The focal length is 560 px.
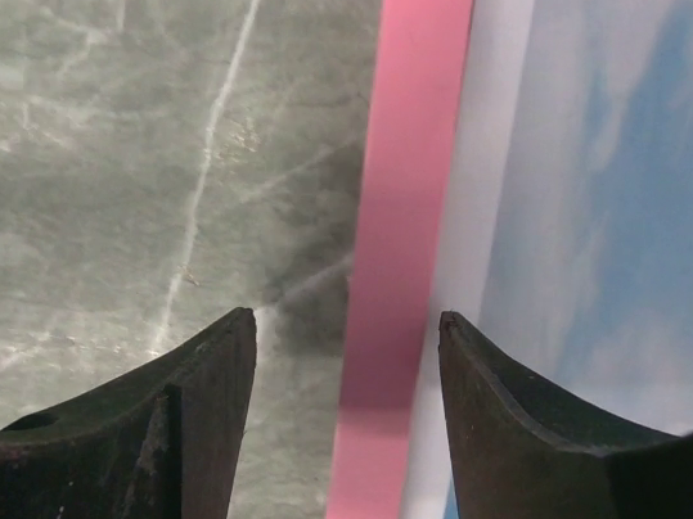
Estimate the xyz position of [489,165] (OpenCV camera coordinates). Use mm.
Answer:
(38, -25, 145)

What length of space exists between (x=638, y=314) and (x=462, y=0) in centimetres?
9.7

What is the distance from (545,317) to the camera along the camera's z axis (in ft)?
0.510

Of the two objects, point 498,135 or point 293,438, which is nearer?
point 498,135

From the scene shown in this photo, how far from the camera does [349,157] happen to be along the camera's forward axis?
0.494 ft

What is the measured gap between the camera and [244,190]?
15.5 cm

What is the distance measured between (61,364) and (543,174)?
15.1cm

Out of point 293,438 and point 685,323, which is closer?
point 685,323

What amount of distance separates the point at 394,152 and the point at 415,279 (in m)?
0.034

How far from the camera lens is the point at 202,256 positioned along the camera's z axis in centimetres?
16.0

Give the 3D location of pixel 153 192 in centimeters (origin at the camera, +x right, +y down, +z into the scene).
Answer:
(-5.3, -1.9, 15.6)

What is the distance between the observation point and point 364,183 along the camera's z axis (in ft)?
0.475

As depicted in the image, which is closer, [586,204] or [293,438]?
[586,204]

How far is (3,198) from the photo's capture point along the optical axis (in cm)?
16.0

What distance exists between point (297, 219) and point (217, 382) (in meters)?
0.057

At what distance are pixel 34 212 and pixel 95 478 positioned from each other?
0.118 metres

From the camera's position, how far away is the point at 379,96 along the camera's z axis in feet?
0.459

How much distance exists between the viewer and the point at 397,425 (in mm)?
159

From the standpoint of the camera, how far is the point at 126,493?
0.073 metres

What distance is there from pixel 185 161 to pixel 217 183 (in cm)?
1.0

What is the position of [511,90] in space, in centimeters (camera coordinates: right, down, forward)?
(4.2, -4.3, 14.0)
